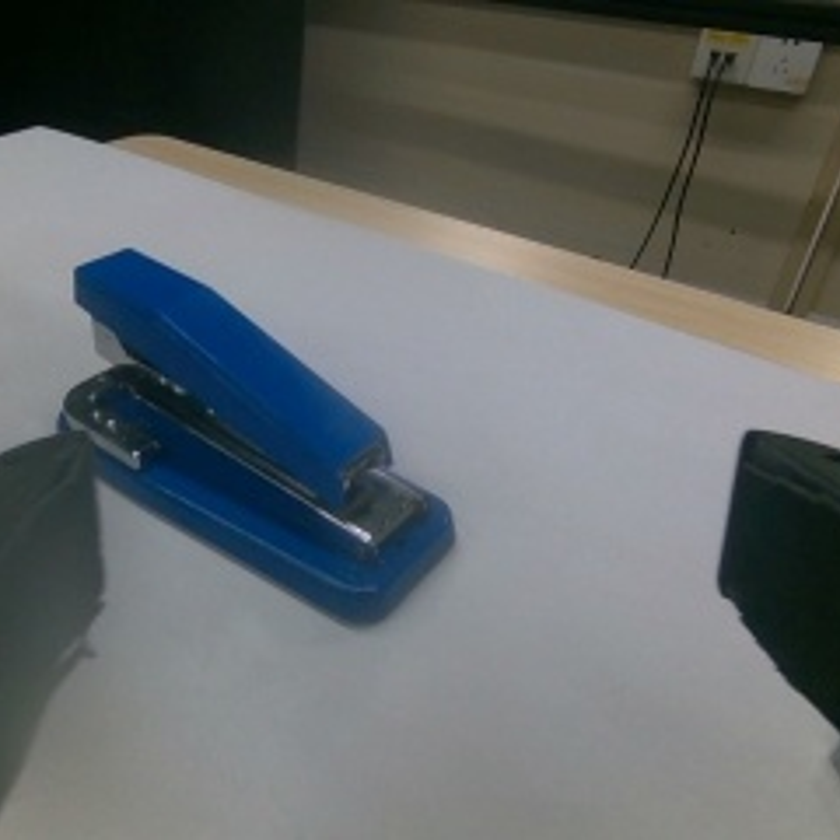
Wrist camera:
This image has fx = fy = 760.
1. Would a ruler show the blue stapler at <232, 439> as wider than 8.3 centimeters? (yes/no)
no
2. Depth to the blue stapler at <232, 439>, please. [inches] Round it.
I'd estimate 9 inches.
